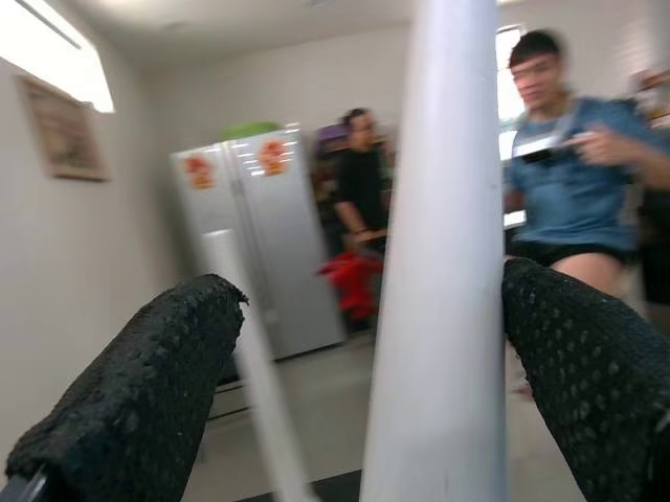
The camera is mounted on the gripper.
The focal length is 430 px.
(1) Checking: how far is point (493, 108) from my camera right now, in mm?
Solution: It's about 105 millimetres away.
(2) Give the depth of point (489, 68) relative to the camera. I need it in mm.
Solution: Around 109 millimetres.
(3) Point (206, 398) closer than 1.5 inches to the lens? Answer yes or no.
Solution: no
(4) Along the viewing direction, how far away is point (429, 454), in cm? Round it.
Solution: About 8 centimetres from the camera.
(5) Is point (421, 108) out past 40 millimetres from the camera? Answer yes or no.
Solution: yes
